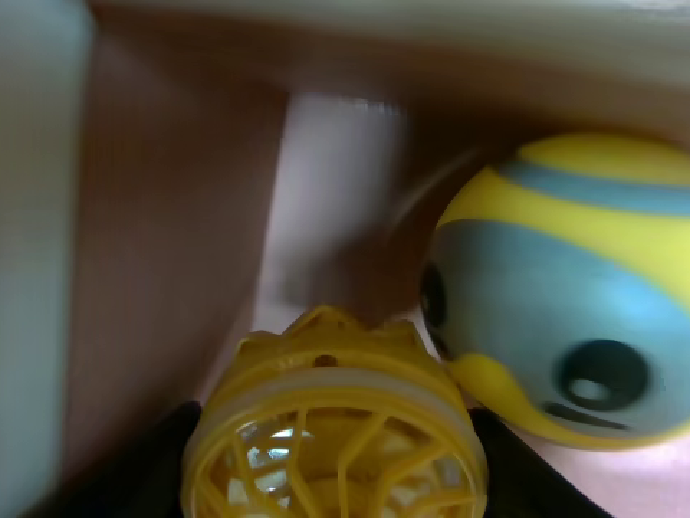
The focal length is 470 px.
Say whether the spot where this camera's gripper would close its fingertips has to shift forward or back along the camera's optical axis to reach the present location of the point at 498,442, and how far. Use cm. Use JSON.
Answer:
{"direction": "back", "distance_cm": 1.8}

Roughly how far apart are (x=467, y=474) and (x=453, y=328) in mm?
28

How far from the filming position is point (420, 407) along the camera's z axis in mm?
72

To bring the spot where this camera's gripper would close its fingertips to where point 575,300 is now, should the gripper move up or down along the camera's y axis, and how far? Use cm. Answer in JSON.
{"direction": "up", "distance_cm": 2.7}

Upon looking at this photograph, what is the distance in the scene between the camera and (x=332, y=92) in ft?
0.394

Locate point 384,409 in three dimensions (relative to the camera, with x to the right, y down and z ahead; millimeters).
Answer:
(6, 23, 71)

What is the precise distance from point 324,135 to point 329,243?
2.9cm

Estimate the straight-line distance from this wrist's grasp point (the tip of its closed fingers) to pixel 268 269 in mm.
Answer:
53

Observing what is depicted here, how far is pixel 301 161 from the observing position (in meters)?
0.126

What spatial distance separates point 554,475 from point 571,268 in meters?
0.035

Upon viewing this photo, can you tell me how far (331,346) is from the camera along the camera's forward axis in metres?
0.079

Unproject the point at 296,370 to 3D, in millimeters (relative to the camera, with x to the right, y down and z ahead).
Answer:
(-8, 18, 76)

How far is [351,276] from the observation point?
0.129 meters

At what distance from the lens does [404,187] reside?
12.2 cm

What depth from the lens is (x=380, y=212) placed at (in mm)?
125

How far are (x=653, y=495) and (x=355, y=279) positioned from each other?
10.2cm

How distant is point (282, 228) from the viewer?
0.130 m

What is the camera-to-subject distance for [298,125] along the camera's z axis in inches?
4.87

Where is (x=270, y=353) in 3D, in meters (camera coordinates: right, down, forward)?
(-0.013, 0.016, 0.080)

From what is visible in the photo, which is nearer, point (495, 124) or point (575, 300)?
point (575, 300)

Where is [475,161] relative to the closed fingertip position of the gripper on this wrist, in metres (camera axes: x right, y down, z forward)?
(0.035, -0.058, 0.023)

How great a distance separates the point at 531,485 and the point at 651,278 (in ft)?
0.136

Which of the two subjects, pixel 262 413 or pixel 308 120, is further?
pixel 308 120
